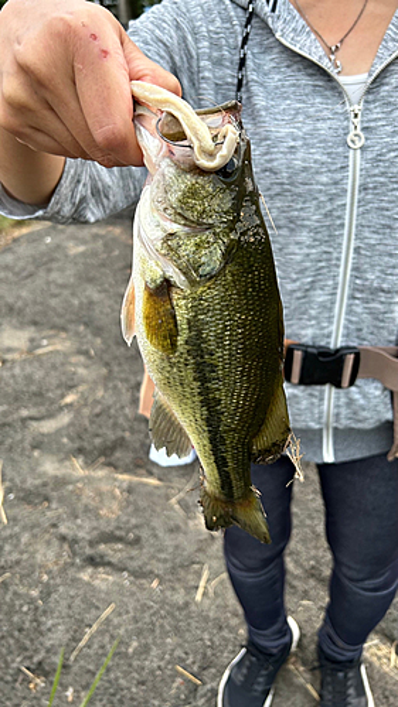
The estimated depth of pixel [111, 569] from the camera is 108.5 cm.
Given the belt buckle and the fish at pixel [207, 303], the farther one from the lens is the belt buckle.
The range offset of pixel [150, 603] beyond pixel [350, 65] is 35.3 cm.
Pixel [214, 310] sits 54.0 cm from the camera.
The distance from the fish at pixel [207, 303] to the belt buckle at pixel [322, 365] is 23.7 cm.
